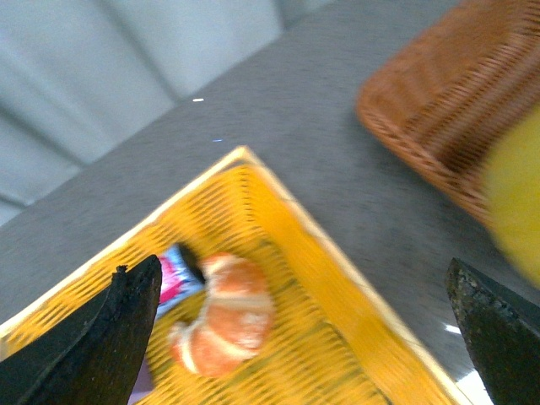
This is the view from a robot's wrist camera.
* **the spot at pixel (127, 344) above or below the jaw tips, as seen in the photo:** Below.
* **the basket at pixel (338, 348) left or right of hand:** Right.
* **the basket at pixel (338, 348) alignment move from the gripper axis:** Right: 0.045 m, then down: 0.164 m.
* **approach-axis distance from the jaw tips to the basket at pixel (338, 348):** 0.097 m.
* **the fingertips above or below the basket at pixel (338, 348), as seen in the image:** Above.
